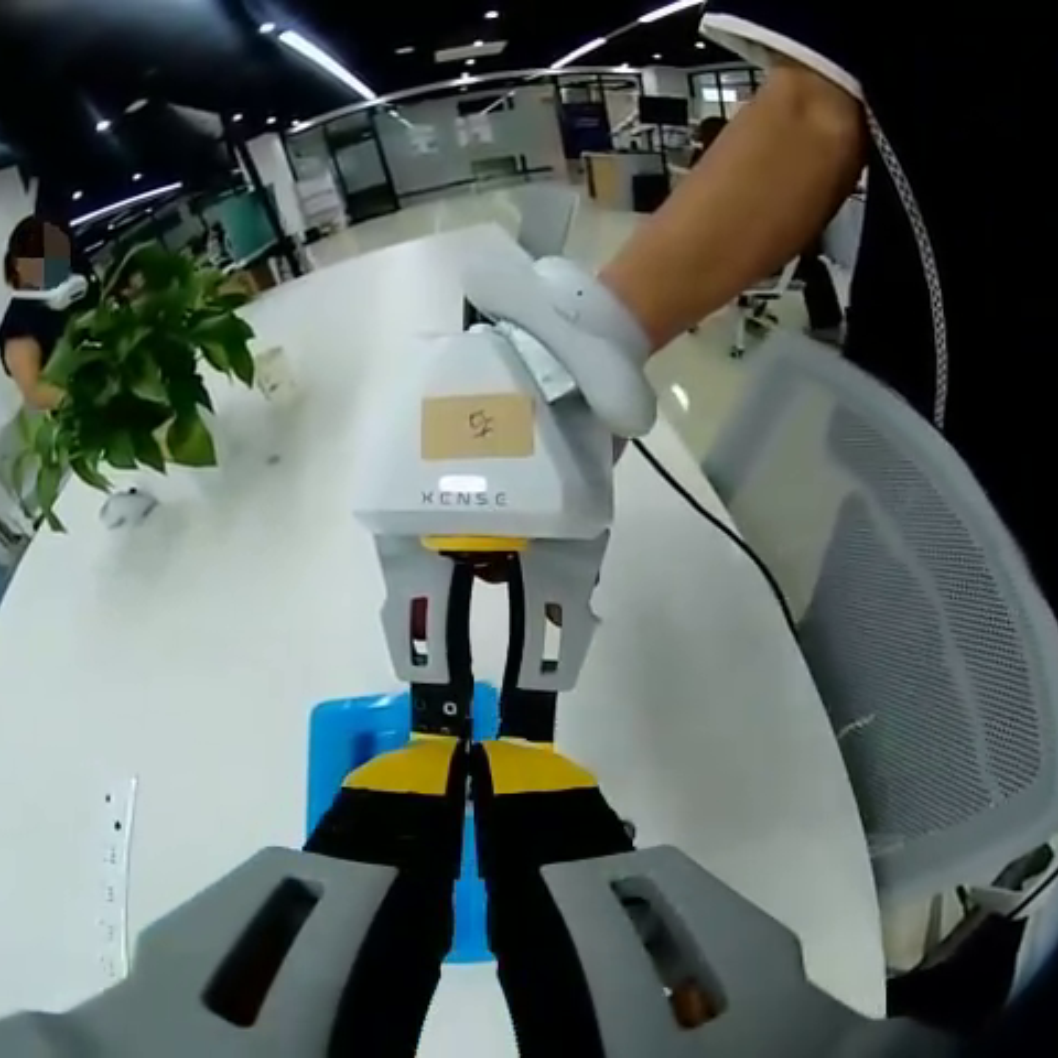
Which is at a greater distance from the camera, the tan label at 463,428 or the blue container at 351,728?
the blue container
